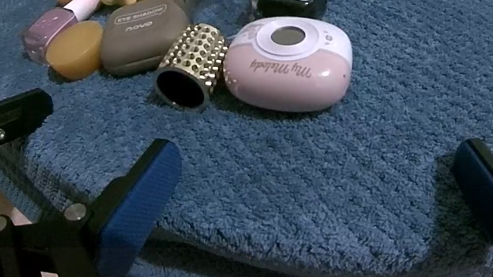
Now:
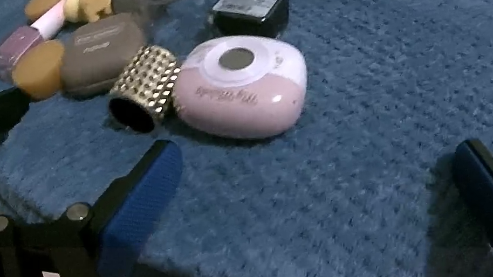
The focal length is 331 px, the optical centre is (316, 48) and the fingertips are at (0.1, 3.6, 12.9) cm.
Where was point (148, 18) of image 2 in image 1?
[190, 0]
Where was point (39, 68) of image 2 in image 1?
[76, 47]
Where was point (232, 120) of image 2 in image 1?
[285, 93]
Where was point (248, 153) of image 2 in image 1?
[297, 126]
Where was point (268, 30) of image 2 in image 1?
[310, 14]
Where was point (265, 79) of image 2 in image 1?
[317, 54]
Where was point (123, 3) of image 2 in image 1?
out of view
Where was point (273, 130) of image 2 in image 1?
[324, 102]
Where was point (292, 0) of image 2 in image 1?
out of view
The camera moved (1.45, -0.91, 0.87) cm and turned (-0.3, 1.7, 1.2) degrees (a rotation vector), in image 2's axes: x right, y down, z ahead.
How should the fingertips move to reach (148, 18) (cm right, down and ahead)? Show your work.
In image 1: (190, 0)
Lens distortion: too large to triangulate
Depth by eye: about 14.8 cm
Right of the camera: about -8.3 cm
Down from the camera: about -1.5 cm
From the fingertips = (right, down, depth) - fingertips = (-8.3, -1.5, 14.8) - (0.1, 3.6, 12.9) = (-8.4, -5.1, 1.9) cm
Is that point where the fingertips would close? no
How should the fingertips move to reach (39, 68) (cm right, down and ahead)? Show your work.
In image 1: (76, 47)
Lens distortion: too large to triangulate
Depth by eye: about 12.7 cm
Right of the camera: about -14.4 cm
Down from the camera: about 1.0 cm
From the fingertips = (right, down, depth) - fingertips = (-14.4, 1.0, 12.7) - (0.1, 3.6, 12.9) = (-14.5, -2.6, -0.2) cm
Is that point where the fingertips would close? no
